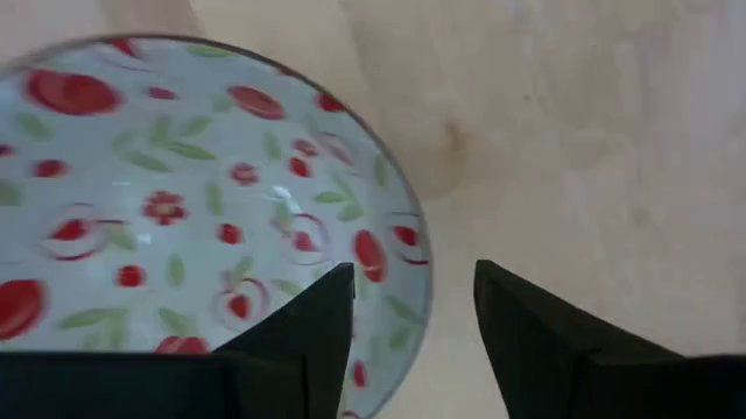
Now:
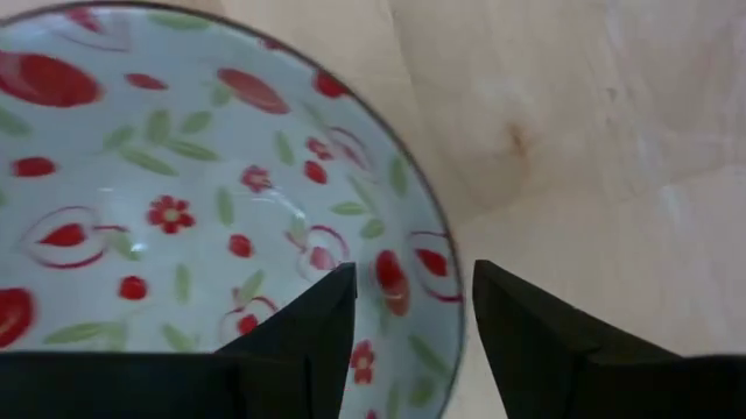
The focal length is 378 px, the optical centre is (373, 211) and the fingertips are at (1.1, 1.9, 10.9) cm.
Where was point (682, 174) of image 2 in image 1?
[583, 165]
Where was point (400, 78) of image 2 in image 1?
[358, 82]
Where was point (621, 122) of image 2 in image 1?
[535, 123]
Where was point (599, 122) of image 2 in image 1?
[519, 122]
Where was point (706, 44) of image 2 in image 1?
[594, 61]
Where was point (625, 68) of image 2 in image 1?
[536, 78]
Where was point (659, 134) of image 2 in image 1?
[562, 133]
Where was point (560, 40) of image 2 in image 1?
[487, 54]
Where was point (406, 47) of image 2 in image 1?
[363, 55]
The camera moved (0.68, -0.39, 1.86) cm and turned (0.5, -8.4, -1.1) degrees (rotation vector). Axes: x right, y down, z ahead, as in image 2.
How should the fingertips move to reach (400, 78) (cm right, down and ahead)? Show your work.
Match in image 1: (358, 82)
Lens distortion: small
With the camera's turn undone = (358, 82) rotated by (-0.5, 8.4, 1.1) degrees = (416, 85)
Shift in x = 416 - 400 = 16 px
Pixels from centre = 416 - 373 = 43 px
Depth = (focal length × move right - pixels from centre × move ahead) / shift = (378 × 0.68 - 43 × 1.86) / 16 = (257.04 - 79.98) / 16 = 177.06 / 16 = 11.1 cm
Right of the camera = (x - centre x) × depth / focal length = (400 - 373) × 11.1 / 378 = 0.8 cm
Down from the camera = (y - centre y) × depth / focal length = (78 - 211) × 11.1 / 378 = -3.9 cm
Offset = (right, down, depth) - fingertips = (0.8, -3.9, 11.1) - (1.1, 1.9, 10.9) = (-0.3, -5.8, 0.2) cm
Between the fingers? no
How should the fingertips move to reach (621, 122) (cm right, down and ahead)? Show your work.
Match in image 1: (535, 123)
Lens distortion: small, but there's too little parallax to triangulate reliably
Estimated depth ≈ 12.2 cm
Right of the camera = (x - centre x) × depth / focal length = (621 - 373) × 12.2 / 378 = 8.0 cm
Down from the camera = (y - centre y) × depth / focal length = (122 - 211) × 12.2 / 378 = -2.9 cm
Offset = (right, down, depth) - fingertips = (8.0, -2.9, 12.2) - (1.1, 1.9, 10.9) = (6.9, -4.8, 1.3) cm
Between the fingers? no
